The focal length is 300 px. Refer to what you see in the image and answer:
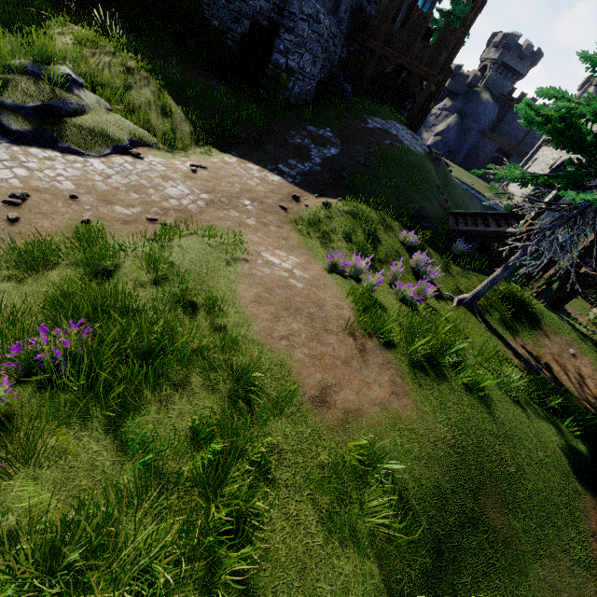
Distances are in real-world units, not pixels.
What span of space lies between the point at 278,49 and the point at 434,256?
12506 millimetres

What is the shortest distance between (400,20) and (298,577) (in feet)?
128

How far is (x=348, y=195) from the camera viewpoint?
11.2 m

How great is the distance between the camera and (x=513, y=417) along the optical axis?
5.70m

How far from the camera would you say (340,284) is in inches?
274

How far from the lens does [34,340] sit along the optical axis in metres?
3.23

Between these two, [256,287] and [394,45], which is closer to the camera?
[256,287]

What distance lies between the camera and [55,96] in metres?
8.06

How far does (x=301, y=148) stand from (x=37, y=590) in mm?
13772

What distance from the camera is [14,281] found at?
4.51 meters

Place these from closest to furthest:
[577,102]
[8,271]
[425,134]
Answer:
[8,271] → [577,102] → [425,134]

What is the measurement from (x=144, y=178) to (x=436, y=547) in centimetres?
999

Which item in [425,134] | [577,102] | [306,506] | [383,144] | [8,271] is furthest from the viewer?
[425,134]

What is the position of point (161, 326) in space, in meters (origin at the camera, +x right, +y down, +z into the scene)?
(-1.88, 0.38, 4.12)

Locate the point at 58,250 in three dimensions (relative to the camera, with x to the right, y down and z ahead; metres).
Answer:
(-4.04, -0.81, 5.02)

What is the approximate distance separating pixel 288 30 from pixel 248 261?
13.9m

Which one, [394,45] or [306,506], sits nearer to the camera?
[306,506]

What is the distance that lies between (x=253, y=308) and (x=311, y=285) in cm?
181

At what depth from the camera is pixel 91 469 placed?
8.88 feet

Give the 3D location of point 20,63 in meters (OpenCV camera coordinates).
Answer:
(-7.39, -6.23, 7.93)

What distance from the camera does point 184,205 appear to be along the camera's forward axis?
8156mm

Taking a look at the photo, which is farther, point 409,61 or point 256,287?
point 409,61

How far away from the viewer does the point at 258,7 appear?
14.3 m
